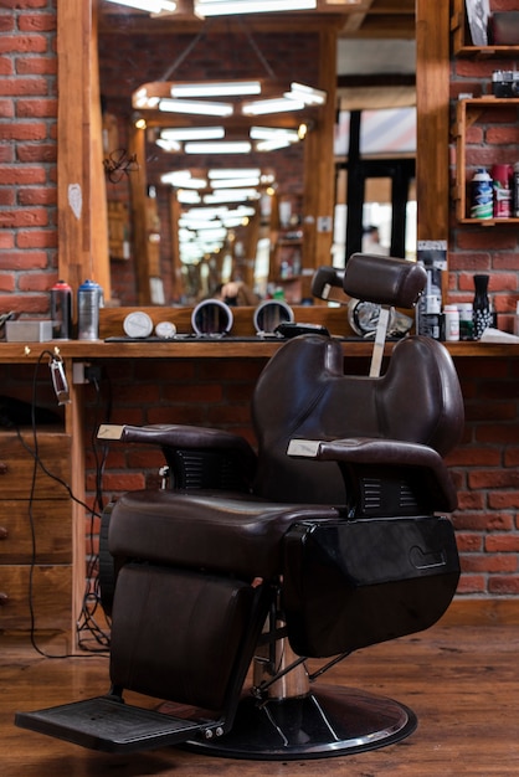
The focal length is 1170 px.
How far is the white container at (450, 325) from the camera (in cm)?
363.5
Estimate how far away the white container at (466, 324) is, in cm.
372.1
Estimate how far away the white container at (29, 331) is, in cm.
352.0
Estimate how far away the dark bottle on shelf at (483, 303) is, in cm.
373.2
